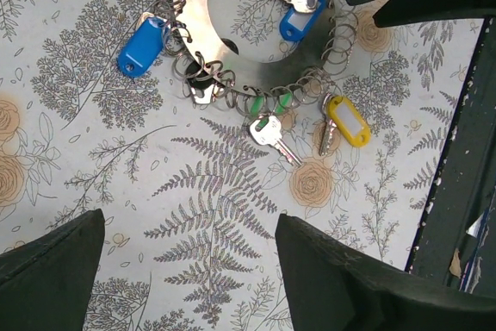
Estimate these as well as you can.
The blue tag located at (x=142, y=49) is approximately 2.2 cm in width.
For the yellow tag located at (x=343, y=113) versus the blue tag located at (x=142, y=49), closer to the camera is the blue tag.
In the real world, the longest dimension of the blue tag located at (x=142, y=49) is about 4.9 cm.
